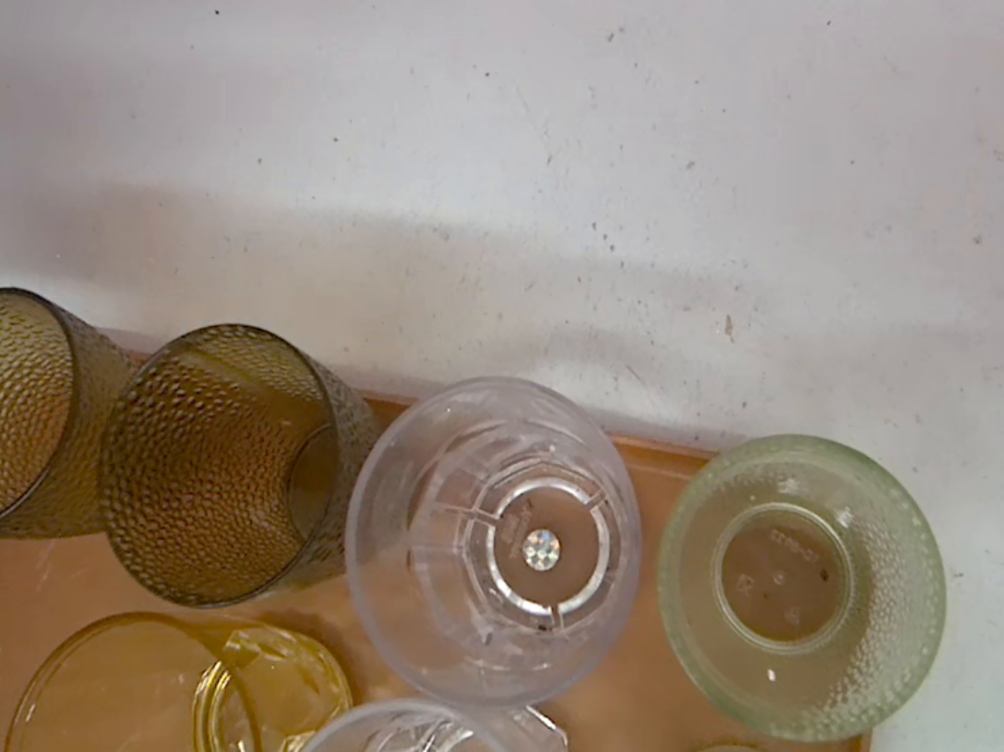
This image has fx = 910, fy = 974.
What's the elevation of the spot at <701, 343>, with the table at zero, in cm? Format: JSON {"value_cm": 0.0}
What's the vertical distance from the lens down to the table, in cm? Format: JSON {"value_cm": 33.8}
